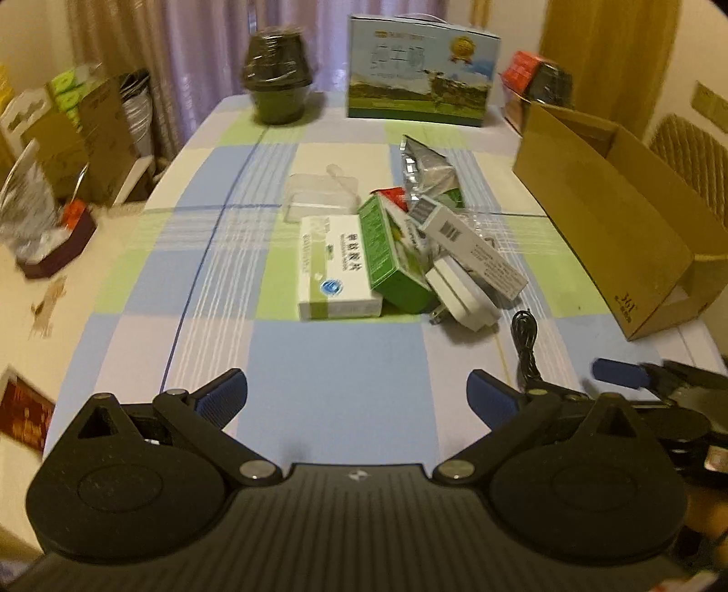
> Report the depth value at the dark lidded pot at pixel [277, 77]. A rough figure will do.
The camera is 19 in from the dark lidded pot at pixel [277, 77].
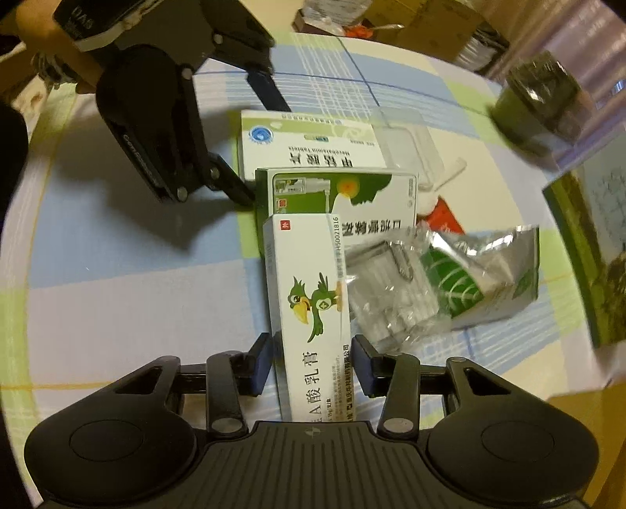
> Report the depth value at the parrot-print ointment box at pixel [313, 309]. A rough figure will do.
The camera is 5 in from the parrot-print ointment box at pixel [313, 309].
